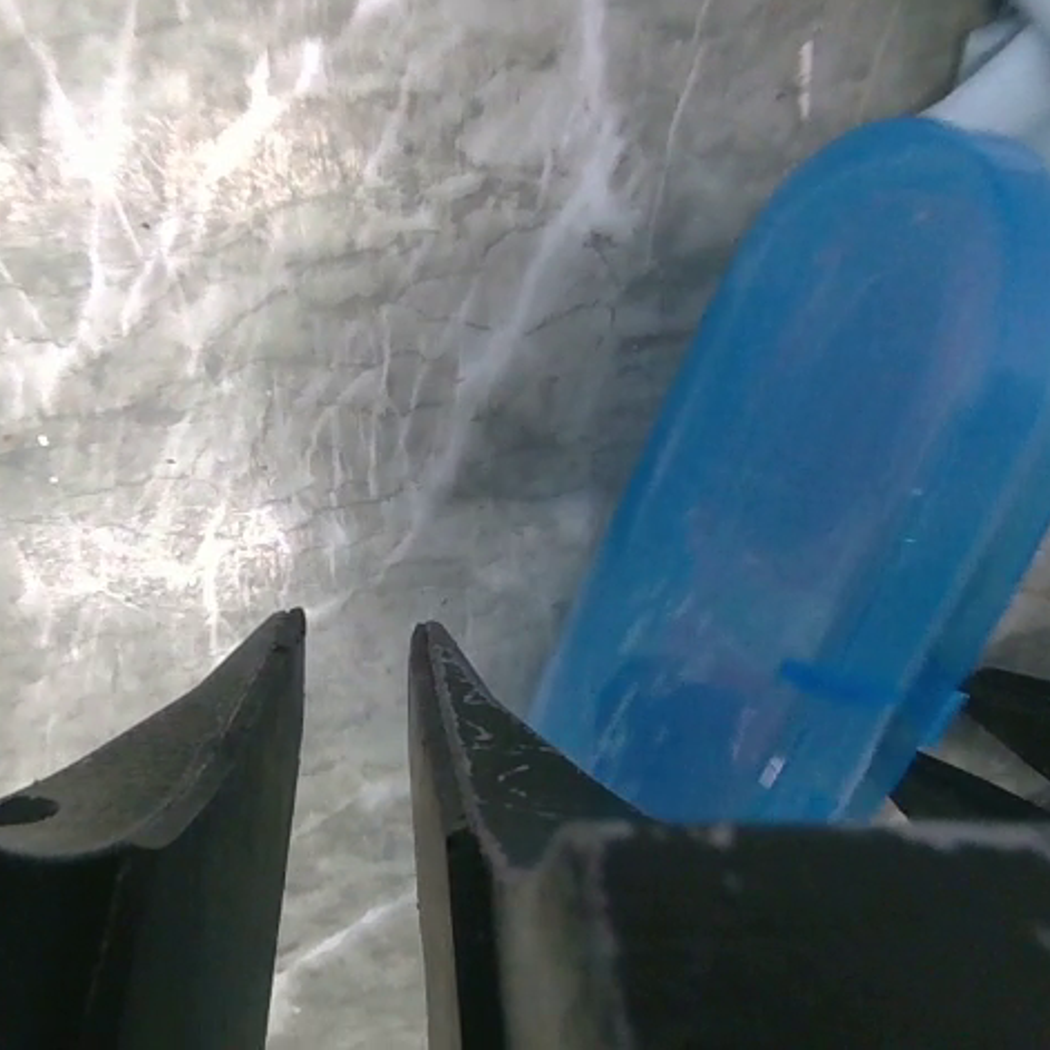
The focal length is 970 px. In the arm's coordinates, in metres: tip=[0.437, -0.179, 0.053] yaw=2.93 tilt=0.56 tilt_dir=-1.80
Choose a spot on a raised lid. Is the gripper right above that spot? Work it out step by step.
Raised lid: pixel (857, 493)
Going straight down, the gripper lands at: (363, 548)
Offset right in the image ≈ 0.056 m
Offset up in the image ≈ 0.034 m
Image right, in the arm's axes = (cos(yaw), sin(yaw)) = (cos(2.93), sin(2.93)) = (-0.978, 0.210)
Image up, in the arm's axes = (-sin(yaw), cos(yaw)) = (-0.210, -0.978)
Move = offset right * image right + offset up * image up = 0.056 * (-0.978, 0.210) + 0.034 * (-0.210, -0.978) = (-0.062, -0.021) m
Goal = tip + move = (0.437, -0.179) + (-0.062, -0.021) = (0.375, -0.200) m
Length of the move = sqrt((-0.062)^2 + (-0.021)^2) = 0.065 m
Lined up (within 0.02 m)? 0.065 >= 0.02, so no
